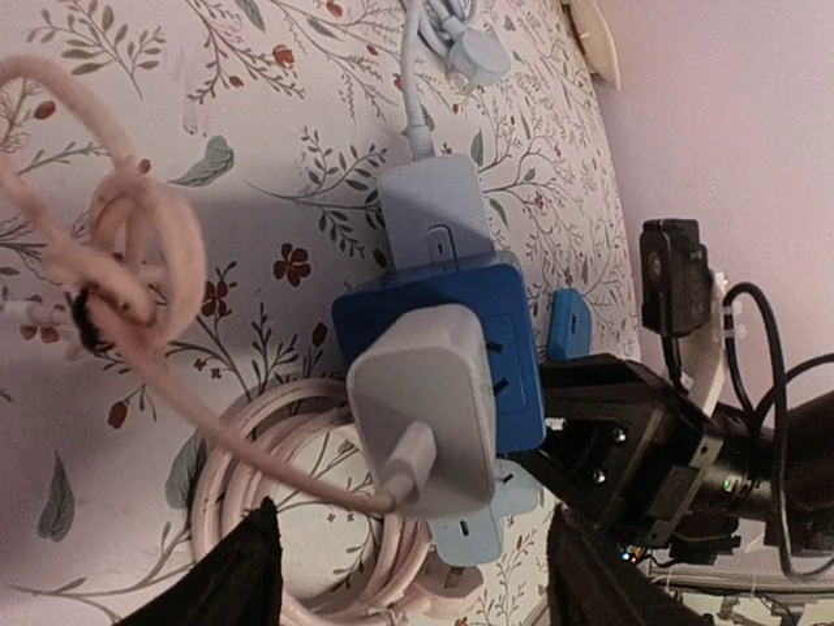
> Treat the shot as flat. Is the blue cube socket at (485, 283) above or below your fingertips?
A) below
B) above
B
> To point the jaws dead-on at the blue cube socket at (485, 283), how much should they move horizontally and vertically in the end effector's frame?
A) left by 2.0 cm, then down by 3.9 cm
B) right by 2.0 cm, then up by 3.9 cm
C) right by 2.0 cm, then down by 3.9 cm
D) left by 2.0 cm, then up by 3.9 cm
B
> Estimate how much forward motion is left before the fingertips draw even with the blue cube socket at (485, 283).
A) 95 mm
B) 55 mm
B
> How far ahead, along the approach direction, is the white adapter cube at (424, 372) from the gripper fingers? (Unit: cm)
1.2 cm
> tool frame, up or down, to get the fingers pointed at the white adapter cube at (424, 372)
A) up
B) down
A
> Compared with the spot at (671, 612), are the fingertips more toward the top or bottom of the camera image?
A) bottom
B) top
B
